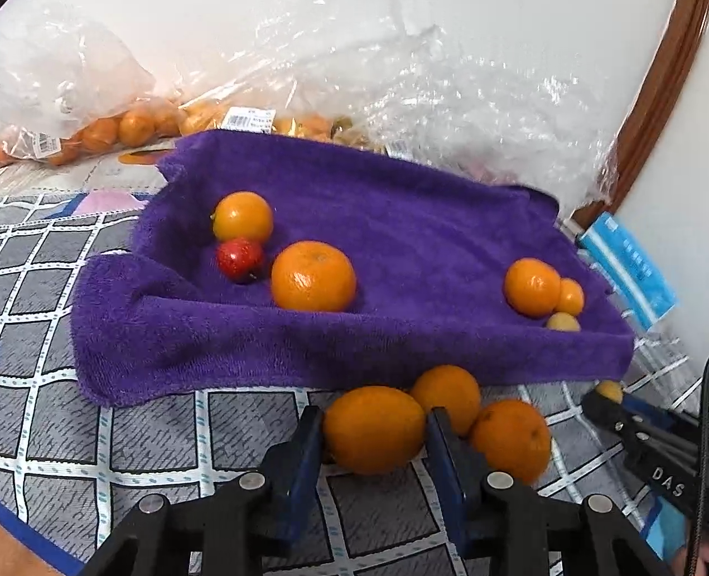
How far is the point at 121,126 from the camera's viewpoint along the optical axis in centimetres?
25.8

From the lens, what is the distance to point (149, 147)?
27.8 centimetres

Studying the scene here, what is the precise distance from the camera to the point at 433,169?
31.1cm

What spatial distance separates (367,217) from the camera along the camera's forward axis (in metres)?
0.263

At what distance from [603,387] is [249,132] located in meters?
0.327

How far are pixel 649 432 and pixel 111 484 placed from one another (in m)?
0.245

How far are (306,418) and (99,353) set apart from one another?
80 mm

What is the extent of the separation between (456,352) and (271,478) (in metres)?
0.102

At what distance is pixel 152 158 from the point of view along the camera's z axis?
26.0 centimetres

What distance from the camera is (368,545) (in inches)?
3.73

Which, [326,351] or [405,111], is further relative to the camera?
[405,111]

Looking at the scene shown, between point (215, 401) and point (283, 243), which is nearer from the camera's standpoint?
point (215, 401)

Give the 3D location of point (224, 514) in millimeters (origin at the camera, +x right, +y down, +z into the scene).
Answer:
(-29, 47, 57)

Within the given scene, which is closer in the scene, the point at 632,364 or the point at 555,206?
the point at 632,364

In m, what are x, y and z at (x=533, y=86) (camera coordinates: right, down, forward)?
(0.157, -0.192, 0.244)

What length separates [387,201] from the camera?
295 millimetres

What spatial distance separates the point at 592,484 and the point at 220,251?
0.238m

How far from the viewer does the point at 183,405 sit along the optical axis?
0.383 ft

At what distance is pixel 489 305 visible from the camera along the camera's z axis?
0.727ft

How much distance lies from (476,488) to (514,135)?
1.190 ft

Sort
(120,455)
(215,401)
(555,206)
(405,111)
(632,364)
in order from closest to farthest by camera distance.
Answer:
1. (120,455)
2. (215,401)
3. (632,364)
4. (405,111)
5. (555,206)

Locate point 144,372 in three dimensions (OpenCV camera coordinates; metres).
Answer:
(-0.079, 0.029, 0.108)

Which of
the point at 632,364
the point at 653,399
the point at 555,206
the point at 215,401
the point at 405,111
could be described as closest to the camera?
the point at 215,401
